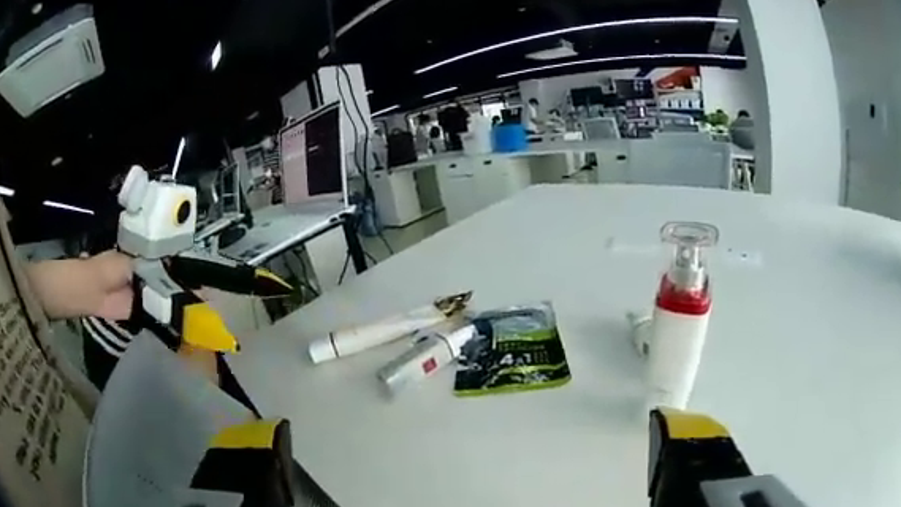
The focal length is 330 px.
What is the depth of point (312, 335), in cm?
47.1
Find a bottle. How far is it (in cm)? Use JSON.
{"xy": [681, 316], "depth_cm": 17.2}
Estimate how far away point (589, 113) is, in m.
4.56
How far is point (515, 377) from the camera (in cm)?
31.6
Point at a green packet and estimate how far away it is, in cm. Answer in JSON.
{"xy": [515, 352], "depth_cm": 35.0}
